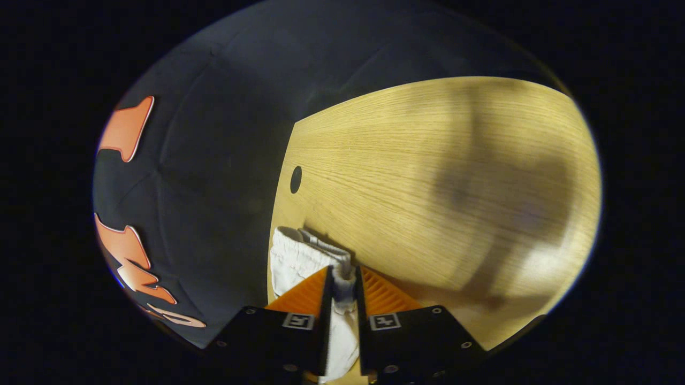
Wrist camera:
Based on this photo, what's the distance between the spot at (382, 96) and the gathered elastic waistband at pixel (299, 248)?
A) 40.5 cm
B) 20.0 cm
B
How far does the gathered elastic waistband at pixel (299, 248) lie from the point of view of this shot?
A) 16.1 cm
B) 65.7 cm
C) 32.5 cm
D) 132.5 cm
A
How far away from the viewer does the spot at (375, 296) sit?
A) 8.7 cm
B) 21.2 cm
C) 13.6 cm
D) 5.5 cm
A
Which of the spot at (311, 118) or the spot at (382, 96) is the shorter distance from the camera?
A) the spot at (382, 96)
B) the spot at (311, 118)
A
